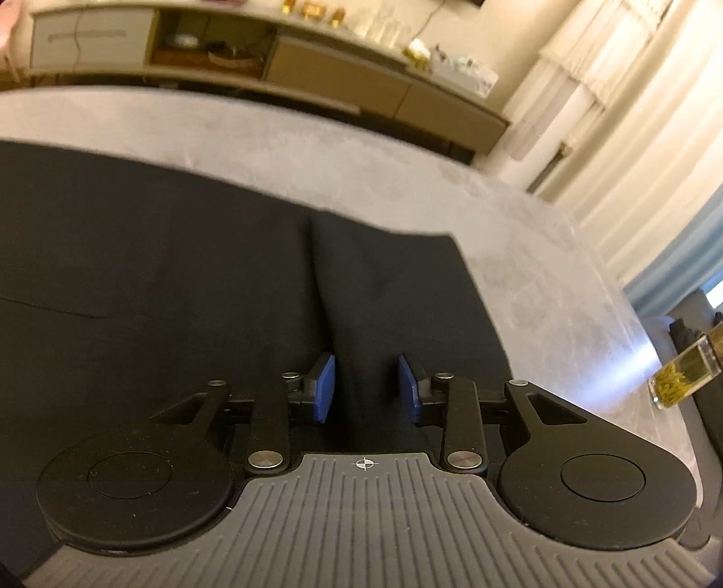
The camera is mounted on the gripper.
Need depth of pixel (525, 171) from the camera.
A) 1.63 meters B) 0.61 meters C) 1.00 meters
A)
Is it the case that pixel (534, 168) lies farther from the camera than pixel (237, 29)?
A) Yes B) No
A)
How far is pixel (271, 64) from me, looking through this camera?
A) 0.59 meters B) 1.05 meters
B)
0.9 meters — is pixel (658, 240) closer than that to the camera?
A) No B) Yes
A)
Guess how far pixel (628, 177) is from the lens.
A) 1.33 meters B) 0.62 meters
A)
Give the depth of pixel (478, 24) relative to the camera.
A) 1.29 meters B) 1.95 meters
A)
